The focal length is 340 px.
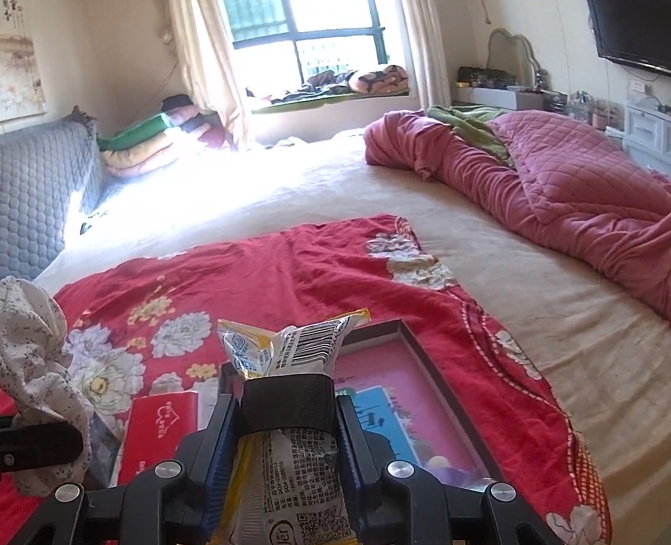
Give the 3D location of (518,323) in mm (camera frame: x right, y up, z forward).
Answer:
(247, -59, 409)

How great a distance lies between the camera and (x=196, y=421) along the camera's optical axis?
244 millimetres

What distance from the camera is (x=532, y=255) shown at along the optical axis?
56.0 centimetres

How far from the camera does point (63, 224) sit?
1.07 metres

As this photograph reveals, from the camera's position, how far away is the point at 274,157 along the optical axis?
1.52m

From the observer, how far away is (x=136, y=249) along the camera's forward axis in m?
0.82

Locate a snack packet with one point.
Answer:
[289, 469]

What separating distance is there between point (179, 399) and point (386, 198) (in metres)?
0.73

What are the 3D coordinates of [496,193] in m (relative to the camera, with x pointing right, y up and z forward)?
(0.361, 0.182, 0.695)

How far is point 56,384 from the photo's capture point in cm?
10.0

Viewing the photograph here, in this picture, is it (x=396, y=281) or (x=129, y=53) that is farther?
(x=129, y=53)

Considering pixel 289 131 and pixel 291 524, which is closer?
pixel 291 524

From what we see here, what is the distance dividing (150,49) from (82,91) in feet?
2.33

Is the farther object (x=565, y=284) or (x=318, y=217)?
(x=318, y=217)

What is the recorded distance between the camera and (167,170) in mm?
1674

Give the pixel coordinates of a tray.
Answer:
(439, 369)

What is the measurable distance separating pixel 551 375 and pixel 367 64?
3707mm

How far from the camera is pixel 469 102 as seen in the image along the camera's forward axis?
8.492 ft

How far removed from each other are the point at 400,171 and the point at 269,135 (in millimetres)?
1954
